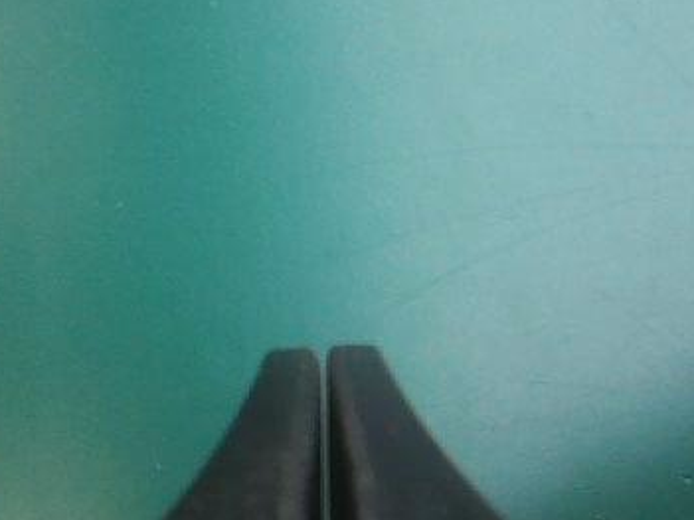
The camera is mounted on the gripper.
> From the camera's point of view, is the surface at (491,497) more than 40 cm away? Write 1 for yes and 0 for no.
0
> From the camera's point of view, is the surface at (530,4) more than 10 cm away? Write 1 for yes and 0 for no.
1
> From the camera's point of view, is the surface at (574,58) more than 50 cm away? Write 1 for yes and 0 for no.
0
> From the camera's point of view, is the surface at (123,303) more than 60 cm away? Write 1 for yes and 0 for no.
0
